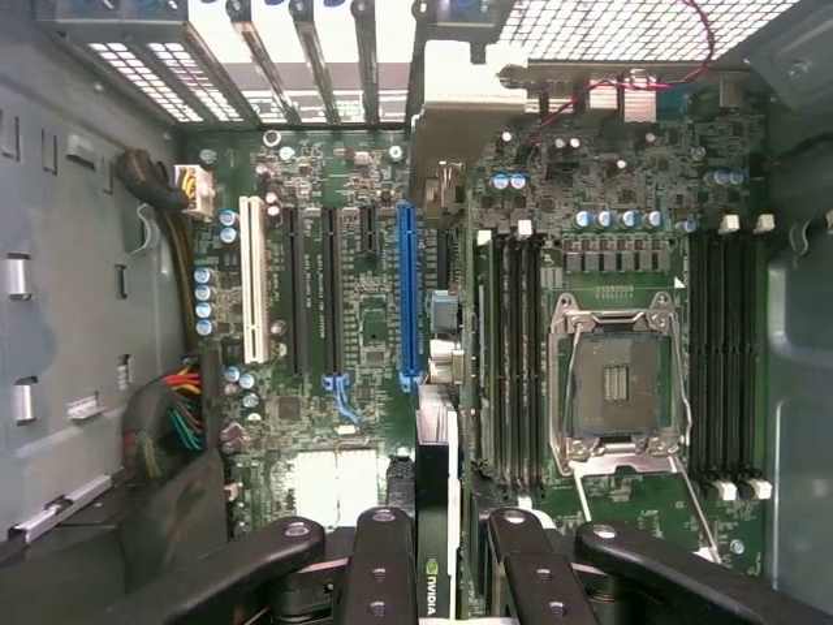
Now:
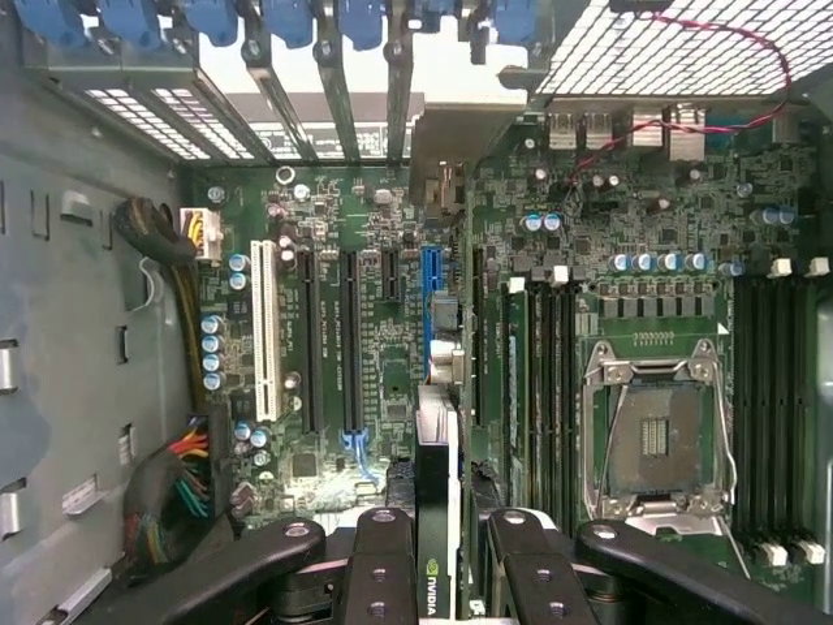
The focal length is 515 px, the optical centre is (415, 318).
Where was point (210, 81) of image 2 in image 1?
[199, 36]
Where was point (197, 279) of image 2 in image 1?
[190, 232]
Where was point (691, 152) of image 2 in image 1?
[644, 115]
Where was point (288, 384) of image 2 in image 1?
[274, 330]
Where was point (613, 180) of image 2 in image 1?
[574, 142]
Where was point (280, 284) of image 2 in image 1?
[267, 239]
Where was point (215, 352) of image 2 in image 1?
[207, 300]
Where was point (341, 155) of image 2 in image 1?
[324, 120]
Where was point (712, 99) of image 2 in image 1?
[662, 65]
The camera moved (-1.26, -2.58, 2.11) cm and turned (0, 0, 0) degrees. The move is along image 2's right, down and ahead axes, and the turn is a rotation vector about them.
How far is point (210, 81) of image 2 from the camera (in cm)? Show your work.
Same point in image 1: (199, 36)
Lens distortion: small
With the camera's turn undone = (199, 36) rotated by (0, 0, 0) degrees = (199, 36)
Shift in y = 36 - 81 = -45 px
Pixels from centre = 36 - 318 = -282 px
Depth = (focal length * move down - pixels from centre * move ahead) / shift = (515 * (-2.58) - (-282) * 2.11) / (-45) = (-1328.7 - (-595.02)) / (-45) = -733.68 / (-45) = 16.3 cm
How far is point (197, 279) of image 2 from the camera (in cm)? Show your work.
Same point in image 1: (190, 232)
Lens distortion: small
With the camera's turn undone = (190, 232) rotated by (0, 0, 0) degrees = (190, 232)
Shift in y = 232 - 279 = -47 px
Pixels from centre = 232 - 318 = -86 px
Depth = (focal length * move down - pixels from centre * move ahead) / shift = (515 * (-2.58) - (-86) * 2.11) / (-47) = (-1328.7 - (-181.46)) / (-47) = -1147.24 / (-47) = 24.4 cm
